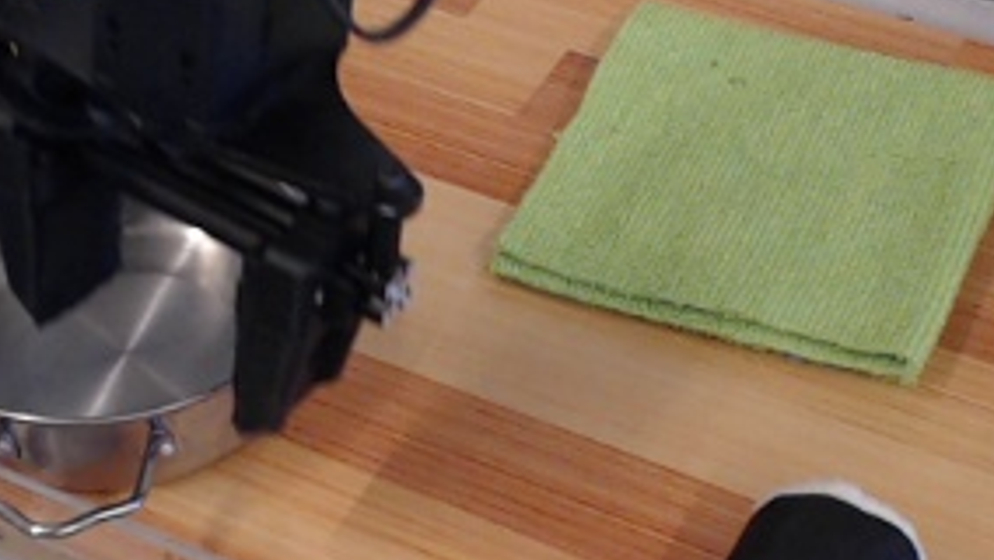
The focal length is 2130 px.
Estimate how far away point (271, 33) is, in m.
0.390
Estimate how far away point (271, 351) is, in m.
0.403
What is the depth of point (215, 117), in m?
0.386
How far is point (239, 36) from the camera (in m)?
0.381
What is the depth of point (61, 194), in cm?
42.7
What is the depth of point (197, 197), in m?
0.406
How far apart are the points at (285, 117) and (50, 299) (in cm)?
7.7
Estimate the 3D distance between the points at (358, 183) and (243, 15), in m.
0.036
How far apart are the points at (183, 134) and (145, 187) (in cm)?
2.7
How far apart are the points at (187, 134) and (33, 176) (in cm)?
4.4
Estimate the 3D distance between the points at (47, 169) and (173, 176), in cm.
2.9
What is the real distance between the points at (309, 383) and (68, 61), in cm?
8.1
